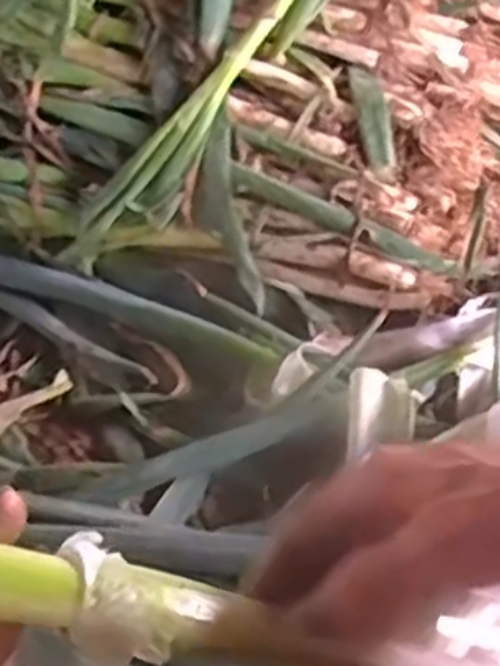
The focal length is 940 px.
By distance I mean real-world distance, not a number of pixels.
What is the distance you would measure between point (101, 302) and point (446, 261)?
15.21 inches

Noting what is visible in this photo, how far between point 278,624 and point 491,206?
2.753ft

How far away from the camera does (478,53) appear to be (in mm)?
1104

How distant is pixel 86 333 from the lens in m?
1.083

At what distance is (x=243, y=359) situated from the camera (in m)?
0.997

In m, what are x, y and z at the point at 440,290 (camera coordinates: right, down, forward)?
(0.209, -0.047, 1.021)

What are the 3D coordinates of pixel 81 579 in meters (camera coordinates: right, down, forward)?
(-0.054, 0.079, 0.303)

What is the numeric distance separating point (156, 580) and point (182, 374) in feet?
2.248

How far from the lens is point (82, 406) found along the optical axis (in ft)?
3.286

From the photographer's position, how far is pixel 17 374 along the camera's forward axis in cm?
105.5

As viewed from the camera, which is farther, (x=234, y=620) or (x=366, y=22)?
(x=366, y=22)

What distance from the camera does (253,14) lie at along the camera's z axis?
112.0 centimetres

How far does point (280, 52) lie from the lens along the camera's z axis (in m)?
1.101

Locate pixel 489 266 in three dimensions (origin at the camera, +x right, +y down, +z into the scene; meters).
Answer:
(0.274, -0.076, 1.058)

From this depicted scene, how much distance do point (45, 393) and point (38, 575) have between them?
0.735 metres

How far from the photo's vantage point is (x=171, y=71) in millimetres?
1110

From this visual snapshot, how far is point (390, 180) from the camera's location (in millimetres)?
1061

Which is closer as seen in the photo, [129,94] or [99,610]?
[99,610]

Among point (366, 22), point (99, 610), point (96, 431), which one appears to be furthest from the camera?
point (366, 22)

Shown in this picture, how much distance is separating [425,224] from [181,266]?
0.936ft

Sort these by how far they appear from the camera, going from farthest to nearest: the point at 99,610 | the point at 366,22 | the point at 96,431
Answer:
the point at 366,22, the point at 96,431, the point at 99,610

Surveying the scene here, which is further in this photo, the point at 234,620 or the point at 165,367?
the point at 165,367

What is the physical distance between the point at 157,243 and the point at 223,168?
11.8 centimetres
